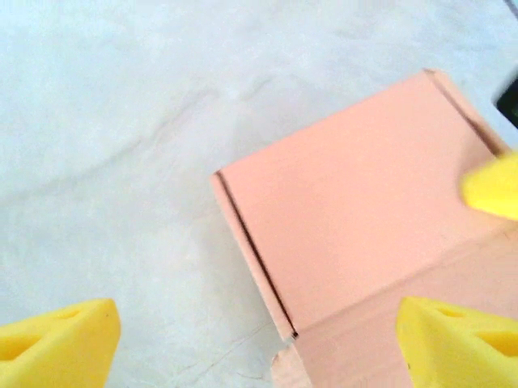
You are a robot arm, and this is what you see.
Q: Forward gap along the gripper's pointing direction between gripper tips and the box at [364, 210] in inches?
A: roughly 3.2in
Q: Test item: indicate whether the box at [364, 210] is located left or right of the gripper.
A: right
